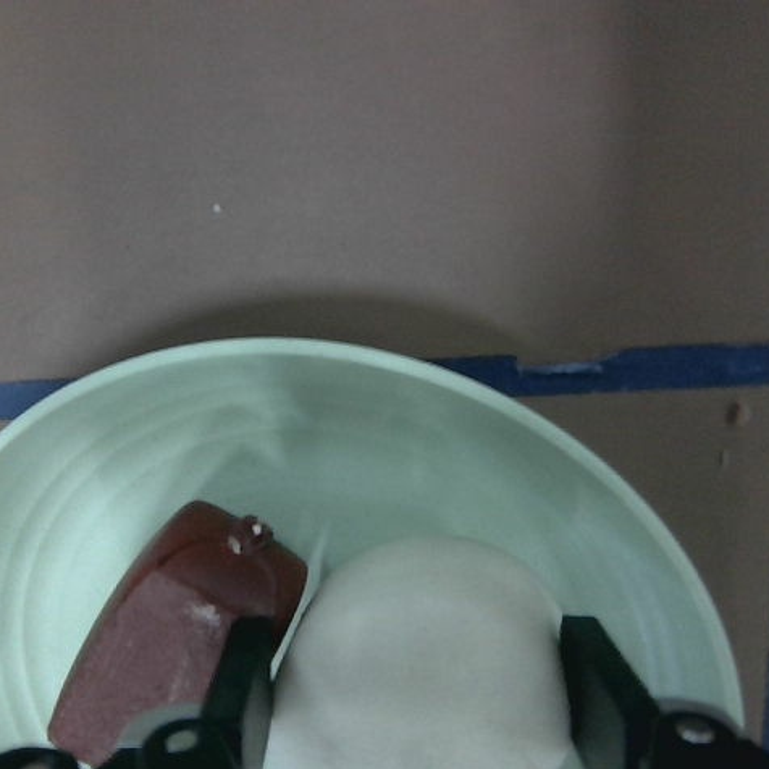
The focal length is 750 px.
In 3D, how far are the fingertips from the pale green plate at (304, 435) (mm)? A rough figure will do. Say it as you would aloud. fifty-five millimetres
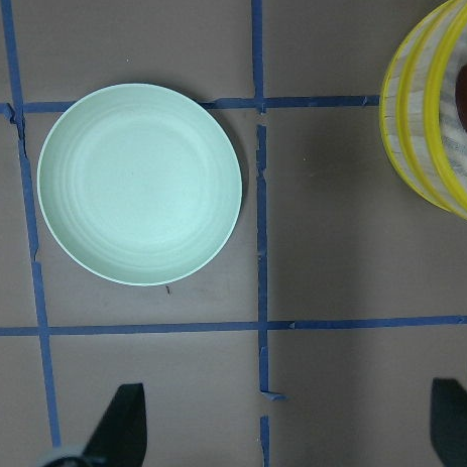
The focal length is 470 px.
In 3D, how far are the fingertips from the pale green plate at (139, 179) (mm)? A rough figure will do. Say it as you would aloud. three hundred sixty-one millimetres
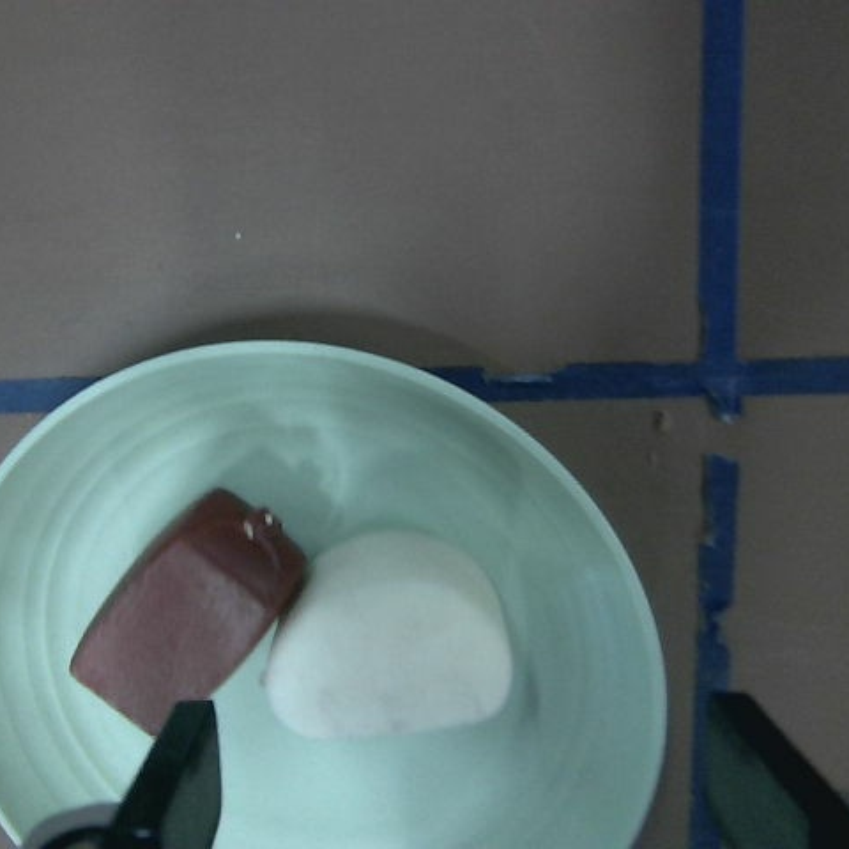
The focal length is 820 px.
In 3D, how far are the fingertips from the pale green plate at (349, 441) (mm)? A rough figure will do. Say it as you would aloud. eighty-nine millimetres
